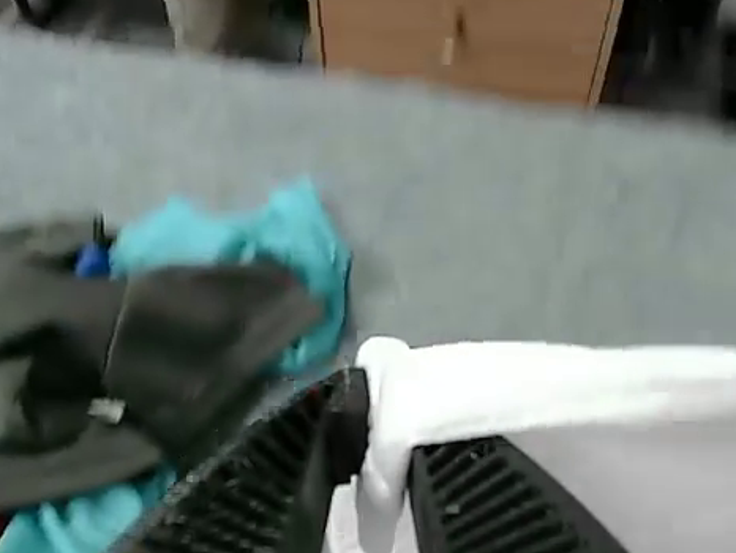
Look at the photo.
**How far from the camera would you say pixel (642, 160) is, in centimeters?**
Approximately 52.6 cm.

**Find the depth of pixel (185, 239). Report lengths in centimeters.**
Its depth is about 45.6 cm.

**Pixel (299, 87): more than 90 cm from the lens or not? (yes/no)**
No.

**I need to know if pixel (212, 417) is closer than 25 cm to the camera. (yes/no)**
No.

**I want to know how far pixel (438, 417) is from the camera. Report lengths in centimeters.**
It's roughly 11.6 cm from the lens.

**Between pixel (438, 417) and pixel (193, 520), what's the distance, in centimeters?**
Somewhere around 4.2 cm.

